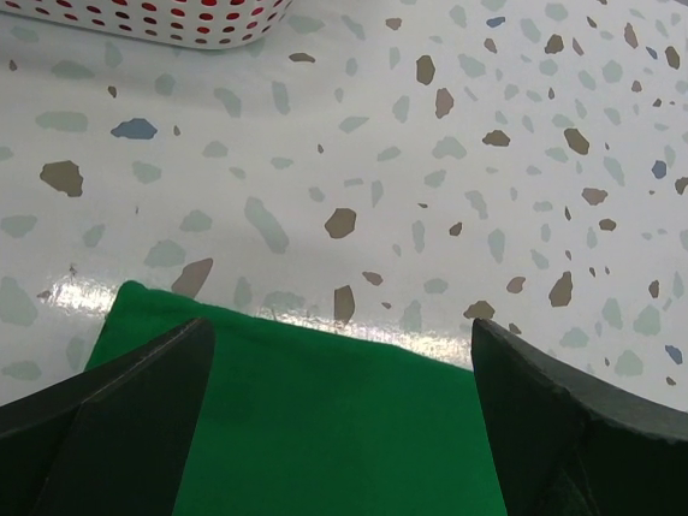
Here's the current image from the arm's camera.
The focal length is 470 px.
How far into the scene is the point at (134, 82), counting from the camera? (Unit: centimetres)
23.2

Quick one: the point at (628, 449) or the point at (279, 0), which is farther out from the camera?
point at (279, 0)

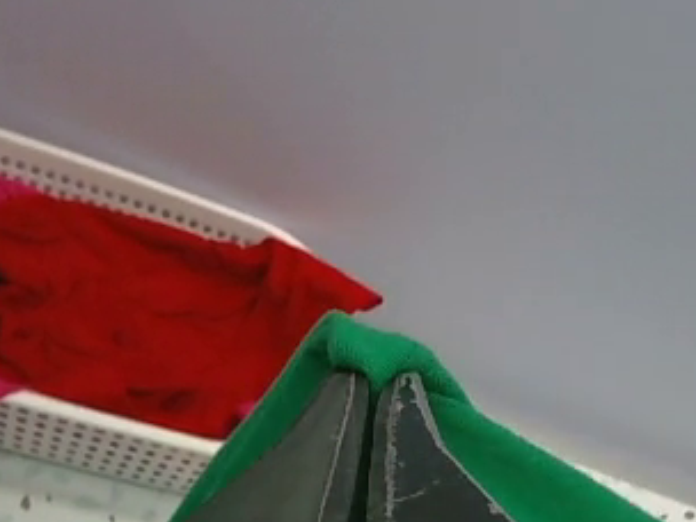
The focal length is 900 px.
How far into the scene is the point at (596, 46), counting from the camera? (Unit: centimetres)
60.9

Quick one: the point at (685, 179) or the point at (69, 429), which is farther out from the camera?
point at (685, 179)

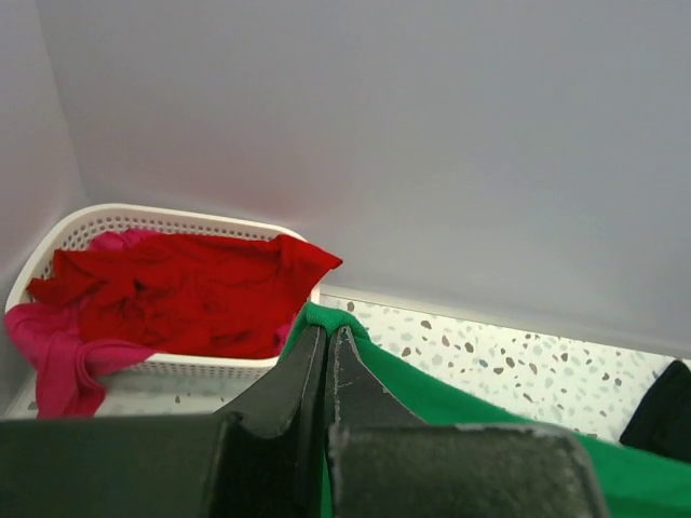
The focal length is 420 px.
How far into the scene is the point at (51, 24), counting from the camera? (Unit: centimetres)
45.0

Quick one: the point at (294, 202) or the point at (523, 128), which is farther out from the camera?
point at (294, 202)

